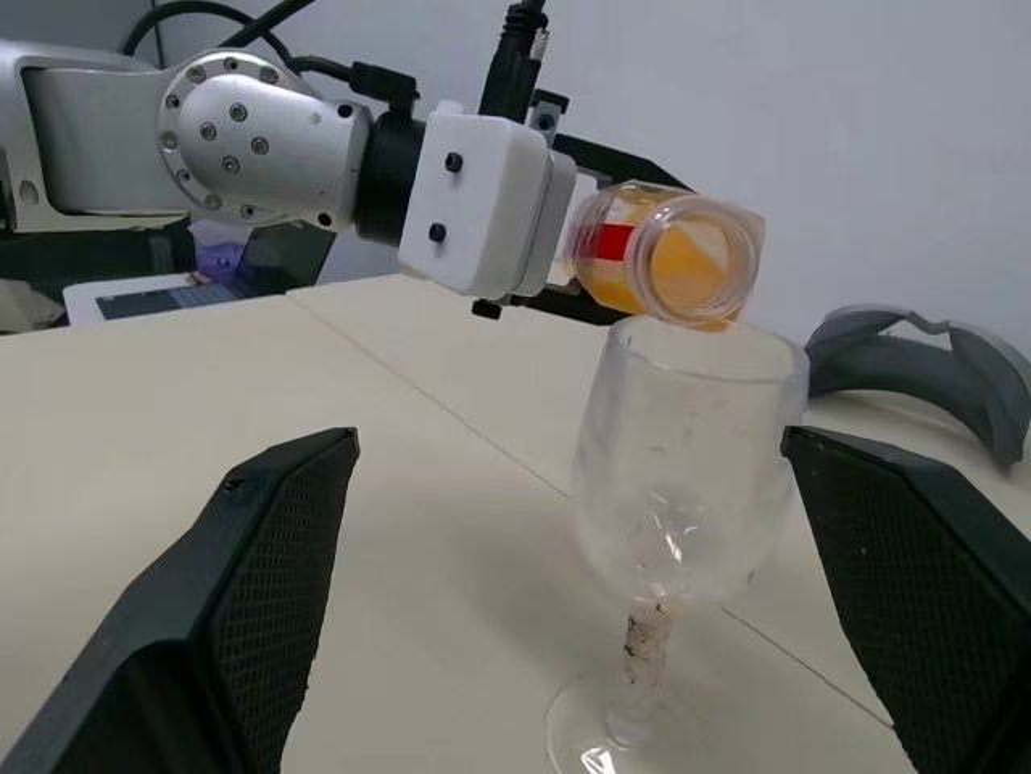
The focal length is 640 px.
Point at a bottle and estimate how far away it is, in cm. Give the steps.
Pixel: (653, 257)
Edge pixels: (568, 233), (756, 272)
Apparent size = sqrt((756 - 568)**2 + (272 - 233)**2) = 192 px
Actual size ~ 5.5 cm
Distance = focal length * actual size / apparent size = 640 * 5.5 / 192 = 18.3 cm
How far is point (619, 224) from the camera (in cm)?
17.5
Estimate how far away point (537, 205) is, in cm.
17.3
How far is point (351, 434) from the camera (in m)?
0.100
